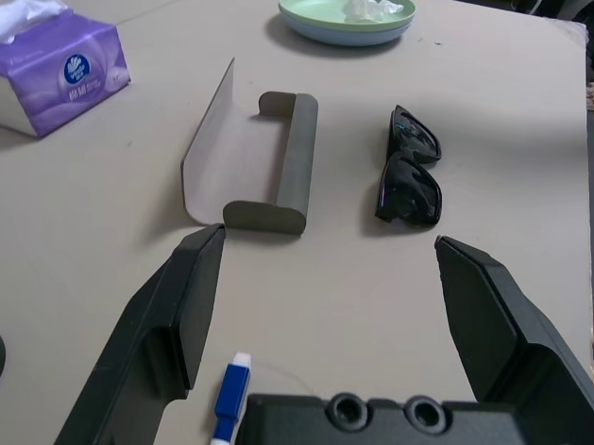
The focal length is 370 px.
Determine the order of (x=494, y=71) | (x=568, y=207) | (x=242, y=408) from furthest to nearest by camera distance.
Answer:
(x=494, y=71), (x=568, y=207), (x=242, y=408)

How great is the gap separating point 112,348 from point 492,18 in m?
0.731

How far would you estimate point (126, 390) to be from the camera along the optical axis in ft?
0.215

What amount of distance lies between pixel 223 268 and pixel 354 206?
11.3cm

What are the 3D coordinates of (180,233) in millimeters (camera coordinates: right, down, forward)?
(-83, 8, 264)

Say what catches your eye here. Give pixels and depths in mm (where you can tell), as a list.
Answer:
- crumpled tissue [379, 7]
- blue plate [348, 37]: 467 mm

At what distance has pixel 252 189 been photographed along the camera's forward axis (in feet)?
0.978

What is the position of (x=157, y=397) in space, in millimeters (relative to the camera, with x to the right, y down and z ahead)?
(-31, 39, 81)

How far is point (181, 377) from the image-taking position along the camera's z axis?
0.085 meters

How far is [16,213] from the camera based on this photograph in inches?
10.49

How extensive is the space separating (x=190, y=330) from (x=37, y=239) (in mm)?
225

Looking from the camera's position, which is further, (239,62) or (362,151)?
(239,62)

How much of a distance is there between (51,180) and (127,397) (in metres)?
0.286

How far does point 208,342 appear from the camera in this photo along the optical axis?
0.693 ft

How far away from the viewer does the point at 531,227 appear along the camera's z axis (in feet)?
0.947

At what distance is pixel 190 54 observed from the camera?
17.87 inches

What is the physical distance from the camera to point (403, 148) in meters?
0.317

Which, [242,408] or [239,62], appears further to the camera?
[239,62]
